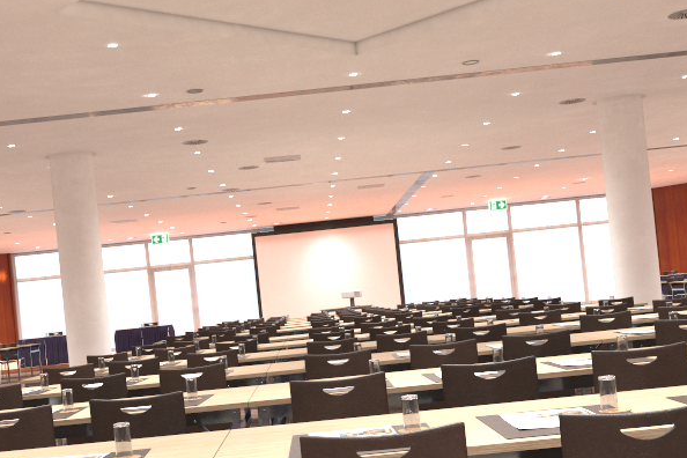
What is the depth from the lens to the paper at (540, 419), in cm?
331.7
